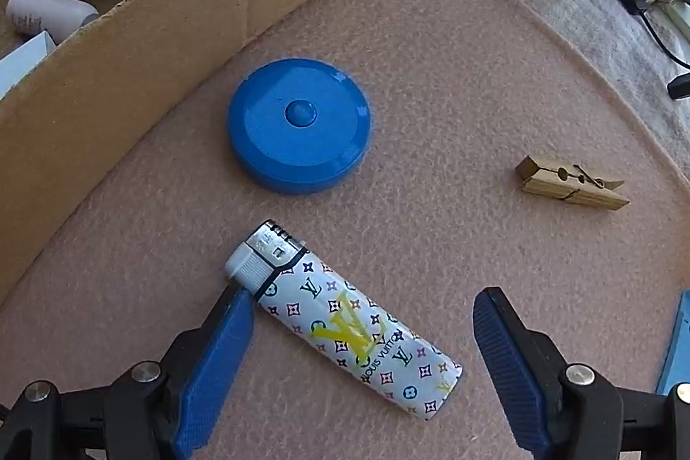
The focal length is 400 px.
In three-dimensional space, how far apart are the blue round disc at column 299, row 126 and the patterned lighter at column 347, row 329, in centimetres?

7 centimetres

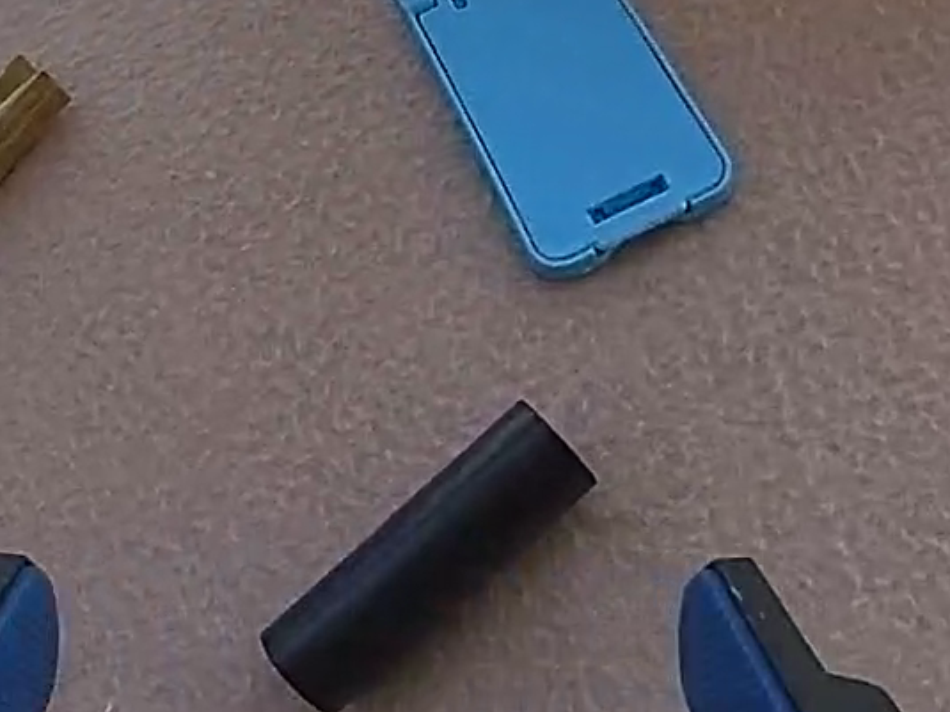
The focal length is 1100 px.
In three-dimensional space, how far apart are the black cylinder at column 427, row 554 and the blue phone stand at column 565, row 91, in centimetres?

8 centimetres

